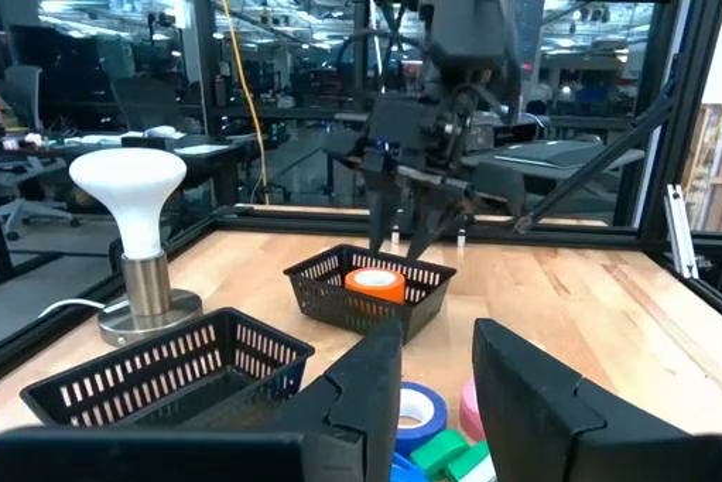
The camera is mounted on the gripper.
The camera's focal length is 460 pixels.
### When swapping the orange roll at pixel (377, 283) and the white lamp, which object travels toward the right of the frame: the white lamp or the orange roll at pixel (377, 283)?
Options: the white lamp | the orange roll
the white lamp

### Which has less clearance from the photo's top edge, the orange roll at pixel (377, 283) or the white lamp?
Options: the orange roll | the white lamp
the white lamp

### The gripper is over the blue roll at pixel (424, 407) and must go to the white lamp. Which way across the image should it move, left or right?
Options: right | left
left

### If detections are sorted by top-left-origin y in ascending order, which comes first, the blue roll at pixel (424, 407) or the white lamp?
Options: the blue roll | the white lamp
the white lamp

